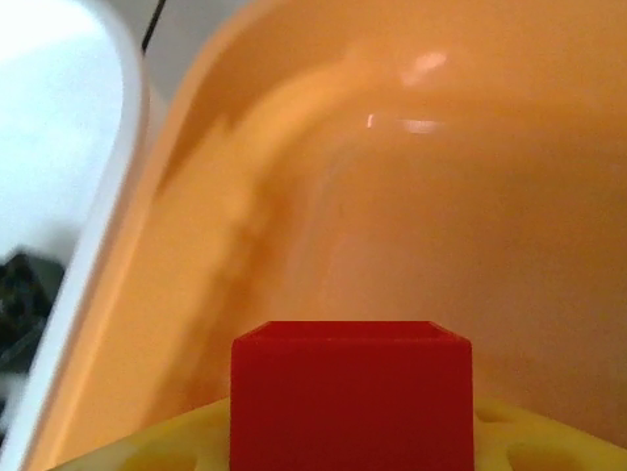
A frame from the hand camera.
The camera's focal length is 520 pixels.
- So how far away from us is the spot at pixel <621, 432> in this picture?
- 13.5 centimetres
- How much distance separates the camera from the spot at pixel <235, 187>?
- 14.9 centimetres
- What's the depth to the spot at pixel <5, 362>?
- 17.5 centimetres
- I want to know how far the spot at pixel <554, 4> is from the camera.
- 11.7 centimetres
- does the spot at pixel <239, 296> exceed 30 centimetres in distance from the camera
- no
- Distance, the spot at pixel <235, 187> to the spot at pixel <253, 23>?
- 4.4 centimetres
